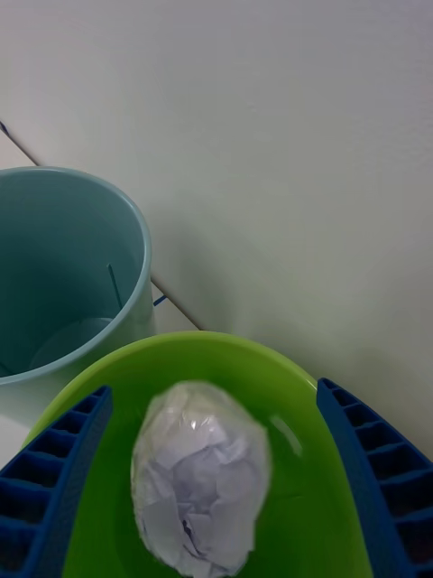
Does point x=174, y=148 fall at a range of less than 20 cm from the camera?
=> nope
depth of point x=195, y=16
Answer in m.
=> 0.204 m
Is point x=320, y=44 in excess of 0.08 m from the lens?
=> yep
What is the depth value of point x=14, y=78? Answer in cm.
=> 47.4 cm
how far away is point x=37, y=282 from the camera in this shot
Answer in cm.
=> 35.0 cm
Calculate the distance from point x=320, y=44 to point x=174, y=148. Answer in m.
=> 0.153 m
